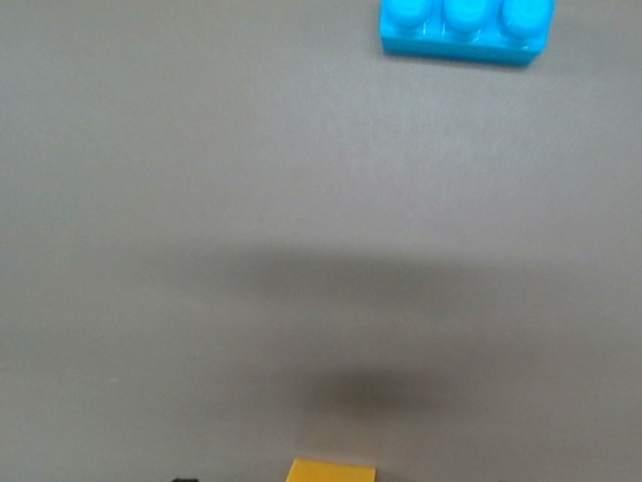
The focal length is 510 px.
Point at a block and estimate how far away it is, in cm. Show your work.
Location: (495, 24)
Edge pixels: (380, 25), (550, 25)
Span in pixels = 550 - 380 = 170 px
Real span: about 9.1 cm
Distance from the camera = focal length * real span / span in pixels = 510 * 9.1 / 170 = 27.3 cm
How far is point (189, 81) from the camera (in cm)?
31.6
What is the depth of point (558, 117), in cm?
31.3
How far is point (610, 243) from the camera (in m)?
0.333
